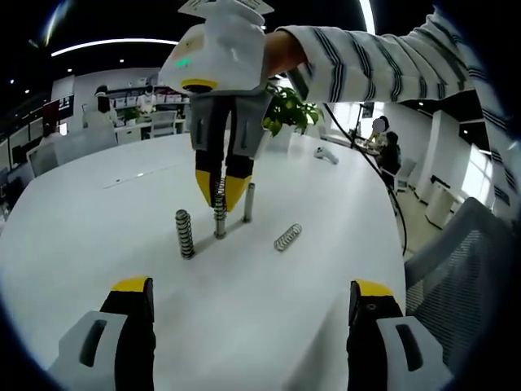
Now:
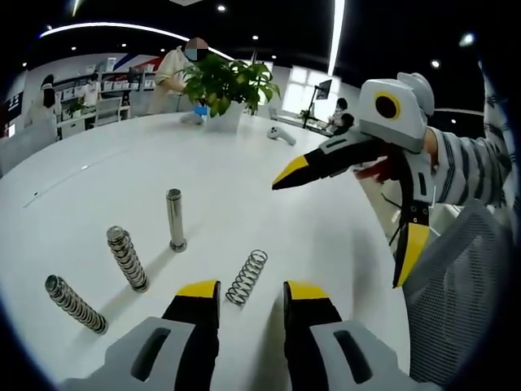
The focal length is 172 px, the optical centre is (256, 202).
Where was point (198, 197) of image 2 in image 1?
[259, 195]
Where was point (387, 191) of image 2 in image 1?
[430, 213]
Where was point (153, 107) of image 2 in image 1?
hidden
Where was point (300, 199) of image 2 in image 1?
[333, 203]
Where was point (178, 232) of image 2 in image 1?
[249, 208]
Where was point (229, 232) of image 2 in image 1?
[279, 216]
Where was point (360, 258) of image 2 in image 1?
[371, 245]
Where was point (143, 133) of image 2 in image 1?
hidden
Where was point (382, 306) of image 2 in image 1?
[382, 278]
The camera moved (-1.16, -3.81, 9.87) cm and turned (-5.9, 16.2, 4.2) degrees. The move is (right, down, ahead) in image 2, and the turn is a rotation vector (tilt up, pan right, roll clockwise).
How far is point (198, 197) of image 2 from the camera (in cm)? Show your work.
Same point in image 1: (259, 195)
Lens distortion: small
Corrected for the turn = (259, 195) rotated by (5.9, -16.2, -4.2) degrees = (208, 178)
Parallax in y = 178 - 197 = -19 px
Pixels from centre = 178 - 202 = -24 px
Depth = (focal length * move down - pixels from centre * move ahead) / parallax = (172 * (-3.81) - (-24) * 9.87) / (-19) = (-655.32 - (-236.88)) / (-19) = -418.44 / (-19) = 22.0 cm
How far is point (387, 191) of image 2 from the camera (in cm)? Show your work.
Same point in image 1: (430, 213)
Lens distortion: too large to triangulate
Depth by eye: about 273.0 cm
